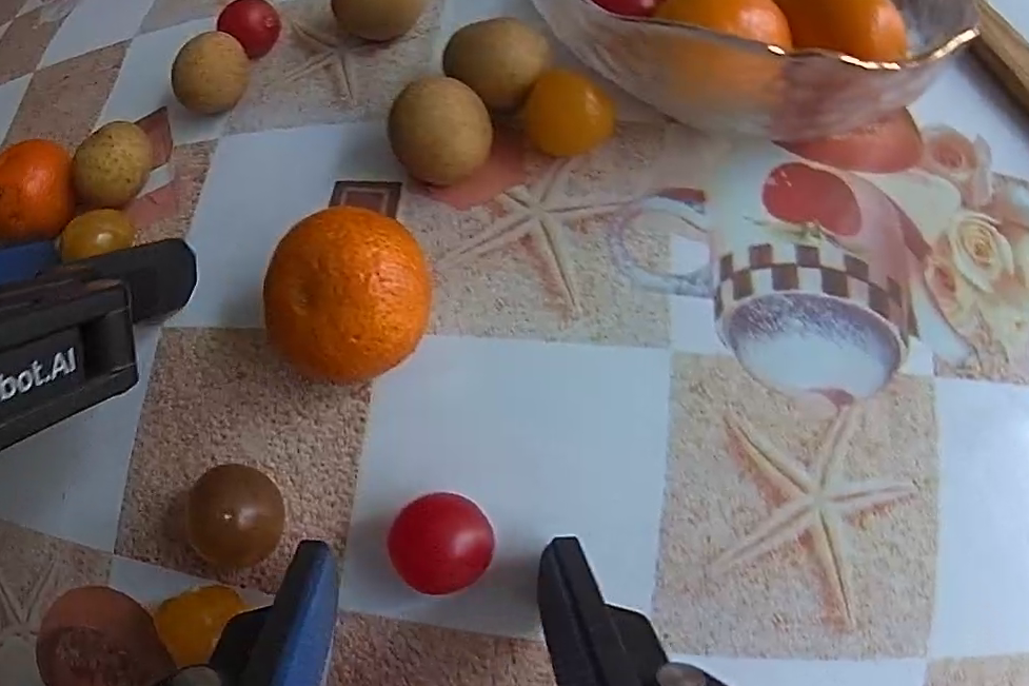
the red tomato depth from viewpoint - 11.7 centimetres
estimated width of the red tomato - 2.0 centimetres
